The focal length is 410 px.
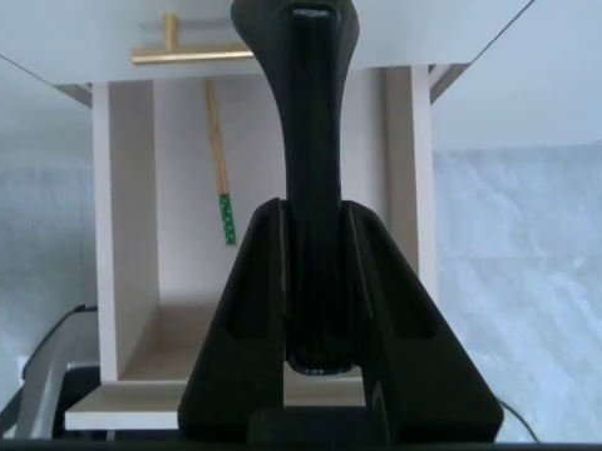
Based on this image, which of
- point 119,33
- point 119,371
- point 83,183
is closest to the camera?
point 119,33

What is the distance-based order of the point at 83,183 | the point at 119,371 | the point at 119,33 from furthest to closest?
the point at 83,183
the point at 119,371
the point at 119,33

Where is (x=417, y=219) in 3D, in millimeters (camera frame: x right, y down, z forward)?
(121, -6, 433)

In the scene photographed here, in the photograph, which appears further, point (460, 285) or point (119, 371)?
point (460, 285)

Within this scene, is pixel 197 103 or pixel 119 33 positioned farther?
pixel 197 103

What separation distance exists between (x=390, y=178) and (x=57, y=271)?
0.798 meters

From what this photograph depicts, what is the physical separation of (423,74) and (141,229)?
0.373 meters

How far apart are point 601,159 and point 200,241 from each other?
878 mm

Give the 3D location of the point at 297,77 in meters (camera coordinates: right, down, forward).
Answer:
(-0.001, -0.046, 0.128)

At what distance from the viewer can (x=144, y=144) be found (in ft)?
1.696

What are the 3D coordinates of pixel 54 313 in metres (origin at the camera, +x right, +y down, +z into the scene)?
(-0.574, 0.206, 0.928)

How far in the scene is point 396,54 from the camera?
1.199ft

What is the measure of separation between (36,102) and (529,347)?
3.378 feet

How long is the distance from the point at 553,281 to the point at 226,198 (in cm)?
77.4

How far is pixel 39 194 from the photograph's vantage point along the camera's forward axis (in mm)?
919

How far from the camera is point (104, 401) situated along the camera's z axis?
406 millimetres

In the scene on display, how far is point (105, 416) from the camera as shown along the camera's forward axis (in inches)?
15.23

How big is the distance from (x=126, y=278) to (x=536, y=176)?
85.9 cm

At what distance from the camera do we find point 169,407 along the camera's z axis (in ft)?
1.302

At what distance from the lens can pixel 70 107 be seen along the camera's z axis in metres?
0.437

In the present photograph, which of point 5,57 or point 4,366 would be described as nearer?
point 5,57

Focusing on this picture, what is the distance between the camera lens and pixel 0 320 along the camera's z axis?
0.933 m

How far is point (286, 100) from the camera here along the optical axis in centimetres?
12.8
